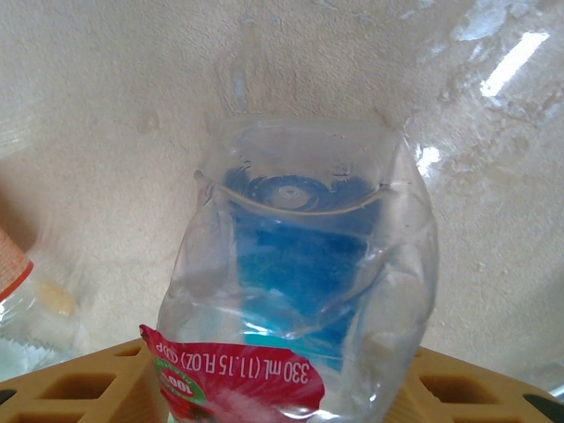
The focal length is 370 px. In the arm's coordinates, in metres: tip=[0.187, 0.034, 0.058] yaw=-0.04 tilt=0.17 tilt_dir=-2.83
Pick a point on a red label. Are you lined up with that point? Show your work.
Red label: pixel (233, 394)
Spot straight below the gripper: (289, 243)
Error right in the picture ≈ -0.002 m
Error up in the picture ≈ 0.019 m (measured parallel to the ground, though from here the point appears below the landing spot)
Picture right, in the arm's axes = (cos(yaw), sin(yaw)) = (cos(-0.04), sin(-0.04)) = (0.999, -0.040)
Picture up, in the arm's axes = (-sin(yaw), cos(yaw)) = (0.040, 0.999)
Move = error right × picture right + error up × picture up = -0.002 × (0.999, -0.040) + 0.019 × (0.040, 0.999) = (-0.001, 0.019) m
Goal = tip + move = (0.187, 0.034) + (-0.001, 0.019) = (0.186, 0.053) m
Length of the move = √((-0.001)² + 0.019²) = 0.019 m
Lined up (within 0.02 m)? 0.019 < 0.02, so yes
